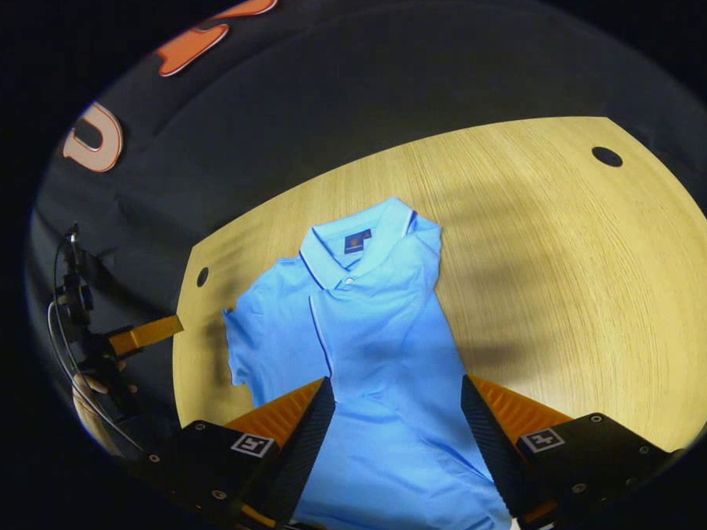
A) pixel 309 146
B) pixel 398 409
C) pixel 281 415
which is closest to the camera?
pixel 281 415

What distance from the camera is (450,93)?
28.3 cm

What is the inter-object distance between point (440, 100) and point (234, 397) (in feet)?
2.14

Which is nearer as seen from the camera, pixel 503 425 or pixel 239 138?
pixel 503 425

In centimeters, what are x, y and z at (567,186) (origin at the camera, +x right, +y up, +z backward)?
(27.5, 12.5, -22.3)

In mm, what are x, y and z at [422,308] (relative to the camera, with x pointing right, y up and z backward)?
(71, -51, -249)

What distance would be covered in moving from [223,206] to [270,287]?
0.32 metres

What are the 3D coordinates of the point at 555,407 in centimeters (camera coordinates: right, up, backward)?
(18.3, -15.2, -13.8)

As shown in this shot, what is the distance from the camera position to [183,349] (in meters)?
0.50

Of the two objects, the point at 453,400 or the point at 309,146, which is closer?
the point at 453,400

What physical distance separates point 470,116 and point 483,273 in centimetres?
32.8

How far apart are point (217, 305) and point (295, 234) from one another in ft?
0.82

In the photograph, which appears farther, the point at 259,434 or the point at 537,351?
the point at 537,351

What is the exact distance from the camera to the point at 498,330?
205 mm

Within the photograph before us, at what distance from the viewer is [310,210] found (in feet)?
1.45

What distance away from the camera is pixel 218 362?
0.40m

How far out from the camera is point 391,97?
298mm

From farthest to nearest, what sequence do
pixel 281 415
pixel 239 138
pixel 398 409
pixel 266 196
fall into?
pixel 266 196 → pixel 239 138 → pixel 398 409 → pixel 281 415

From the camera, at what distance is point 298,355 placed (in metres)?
0.30

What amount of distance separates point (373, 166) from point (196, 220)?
0.49m

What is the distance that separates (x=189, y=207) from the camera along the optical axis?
51.1 cm

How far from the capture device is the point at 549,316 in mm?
183

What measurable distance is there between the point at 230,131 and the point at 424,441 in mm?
548
